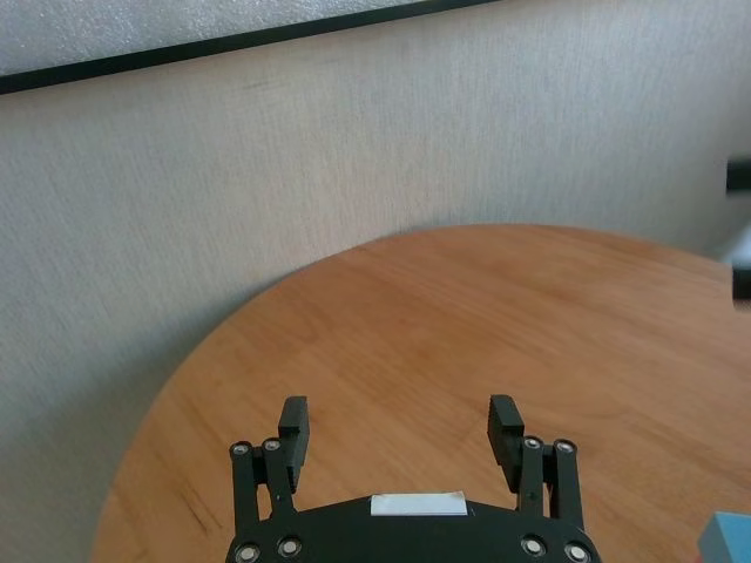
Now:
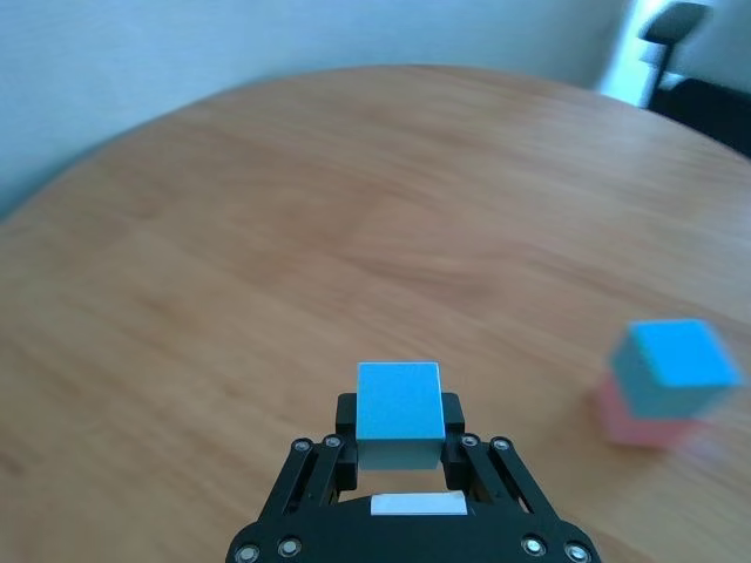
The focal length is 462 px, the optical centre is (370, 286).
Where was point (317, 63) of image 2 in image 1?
[456, 217]
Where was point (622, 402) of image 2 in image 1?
out of view
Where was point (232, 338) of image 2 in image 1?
[365, 454]
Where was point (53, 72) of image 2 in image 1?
[264, 228]
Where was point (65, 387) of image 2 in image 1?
hidden
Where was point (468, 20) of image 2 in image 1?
[598, 178]
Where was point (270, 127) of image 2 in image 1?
[412, 273]
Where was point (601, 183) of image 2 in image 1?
[716, 357]
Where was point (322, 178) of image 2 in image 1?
[450, 324]
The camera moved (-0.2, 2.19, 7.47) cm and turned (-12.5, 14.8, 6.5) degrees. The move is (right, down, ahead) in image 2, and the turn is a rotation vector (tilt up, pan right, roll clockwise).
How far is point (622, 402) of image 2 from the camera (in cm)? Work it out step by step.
Same point in image 1: out of view, so can't triangulate
Estimated depth ≈ 20.1 cm
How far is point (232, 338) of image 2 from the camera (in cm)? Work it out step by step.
Same point in image 1: (365, 454)
Lens distortion: small
Without the rotation = (365, 454) rotated by (12.5, -14.8, -6.5) degrees = (259, 356)
Parallax in x = 259 − 232 = 27 px
Pixels from centre = 259 − 370 = -111 px
Depth = (focal length × move right − pixels from centre × move ahead) / parallax = (462 × (-0.2) − (-111) × 7.47) / 27 = (-92.4 − (-829.17)) / 27 = 736.77 / 27 = 27.3 cm
